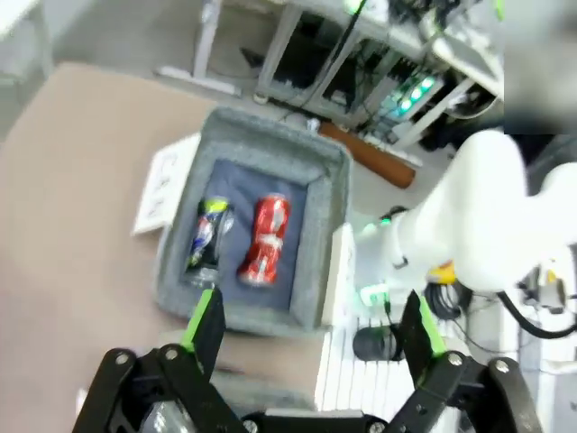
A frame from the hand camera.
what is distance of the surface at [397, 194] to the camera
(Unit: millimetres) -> 1677
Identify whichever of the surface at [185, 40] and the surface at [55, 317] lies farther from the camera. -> surface at [185, 40]
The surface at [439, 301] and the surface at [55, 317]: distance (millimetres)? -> 717
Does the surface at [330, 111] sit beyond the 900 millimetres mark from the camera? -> yes
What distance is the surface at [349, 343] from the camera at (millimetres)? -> 542
